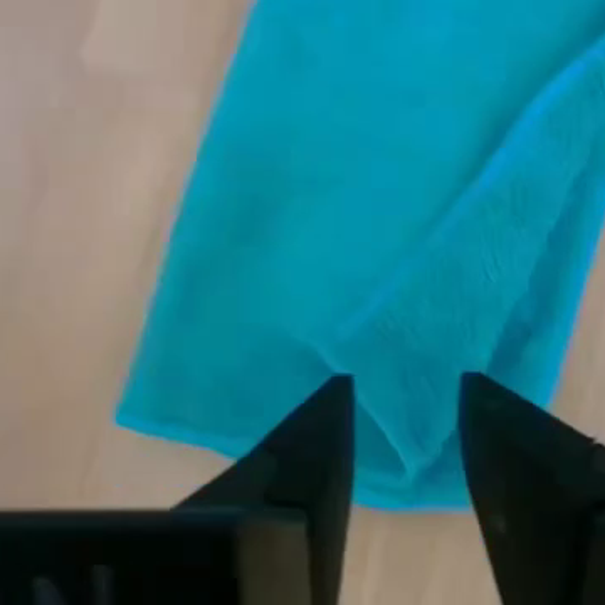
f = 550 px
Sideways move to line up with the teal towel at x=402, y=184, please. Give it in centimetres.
With respect to the gripper tips, the lateral displacement of the teal towel is 0.7 centimeters right.
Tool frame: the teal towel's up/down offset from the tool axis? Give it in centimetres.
Viewed through the wrist-mounted camera, the teal towel is displaced vertically from the gripper's boresight by 3.2 centimeters up.
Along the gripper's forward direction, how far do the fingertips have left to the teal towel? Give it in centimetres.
The approach-axis offset between the TCP and the teal towel is 8.9 centimeters.
